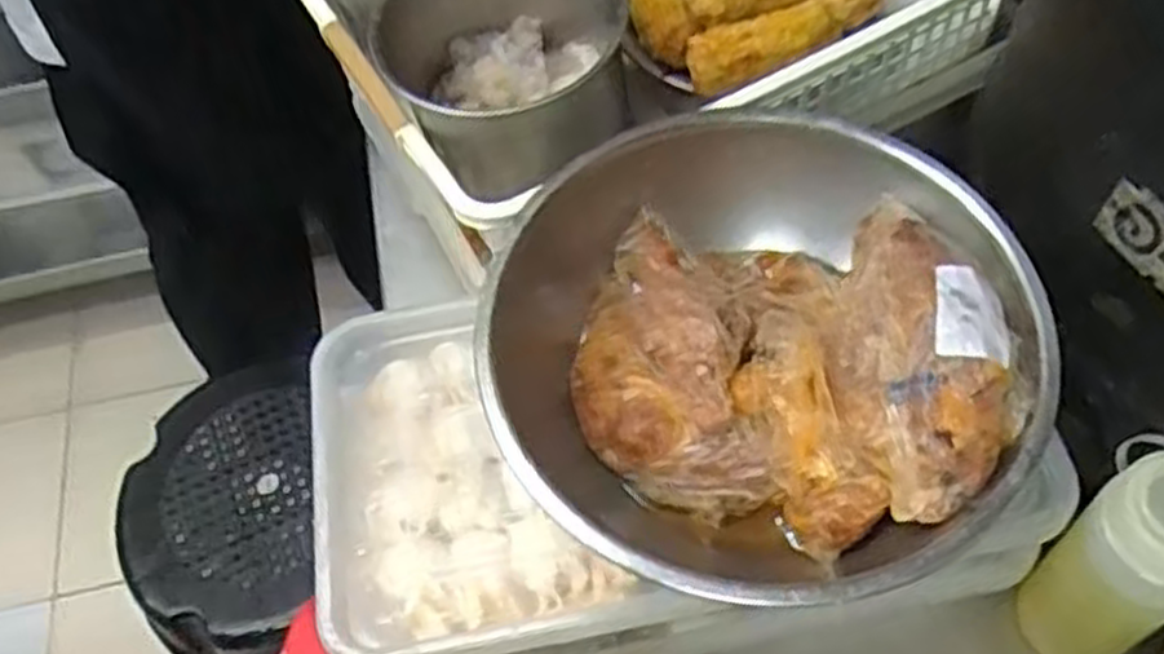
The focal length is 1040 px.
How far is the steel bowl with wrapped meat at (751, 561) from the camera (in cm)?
42.2
